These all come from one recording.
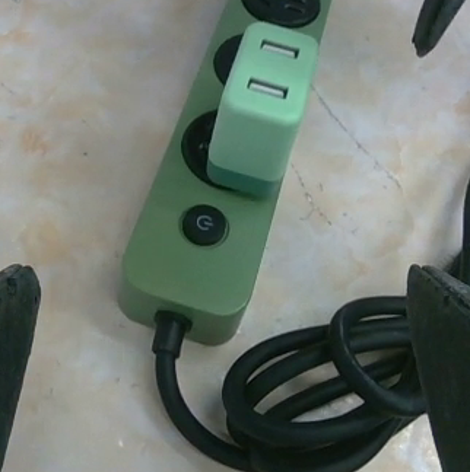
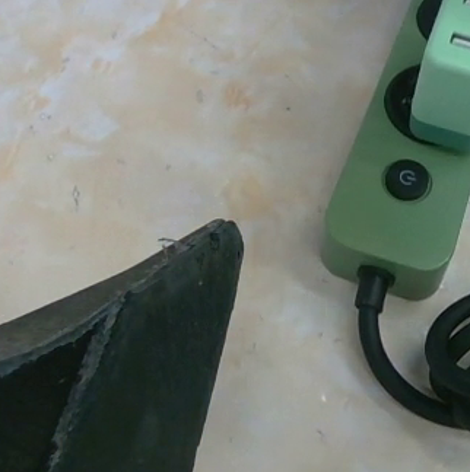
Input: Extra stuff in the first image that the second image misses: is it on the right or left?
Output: right
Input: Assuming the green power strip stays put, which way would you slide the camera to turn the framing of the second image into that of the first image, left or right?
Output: right
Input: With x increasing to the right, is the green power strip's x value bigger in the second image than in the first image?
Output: yes
